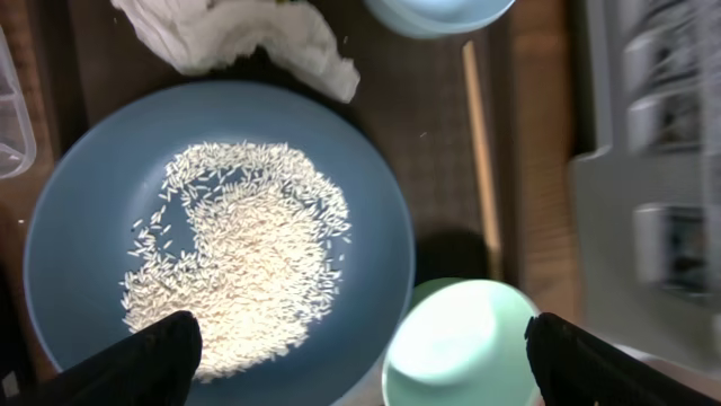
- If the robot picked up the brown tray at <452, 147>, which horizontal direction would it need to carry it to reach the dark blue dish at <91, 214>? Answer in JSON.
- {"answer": "left"}
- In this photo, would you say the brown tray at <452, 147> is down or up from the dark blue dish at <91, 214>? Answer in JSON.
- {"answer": "up"}
